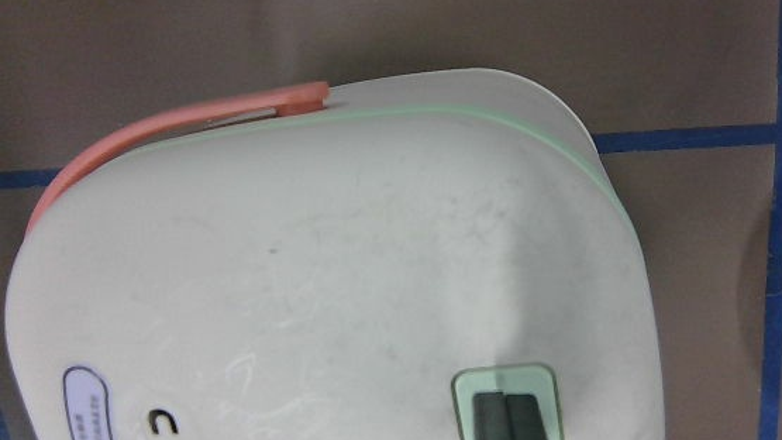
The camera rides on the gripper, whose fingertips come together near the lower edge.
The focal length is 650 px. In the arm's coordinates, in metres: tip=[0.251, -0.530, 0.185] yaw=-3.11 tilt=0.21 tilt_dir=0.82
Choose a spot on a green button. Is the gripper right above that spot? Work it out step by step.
Green button: pixel (505, 389)
Where the gripper would land: (532, 223)
Offset right in the image ≈ 0.000 m
Offset up in the image ≈ 0.012 m (measured in the arm's xy plane; from this camera angle, the point appears below the landing spot)
Image right, in the arm's axes = (cos(yaw), sin(yaw)) = (cos(-3.11), sin(-3.11)) = (-1.000, -0.032)
Image up, in the arm's axes = (-sin(yaw), cos(yaw)) = (0.032, -1.000)
Move = offset right * image right + offset up * image up = 0.000 * (-1.000, -0.032) + 0.012 * (0.032, -1.000) = (0.000, -0.012) m
Target = tip + move = (0.251, -0.530) + (0.000, -0.012) = (0.251, -0.542) m
Distance to move = sqrt(0.000^2 + (-0.012)^2) = 0.012 m
Lined up (within 0.02 m)? 0.012 < 0.02, so yes
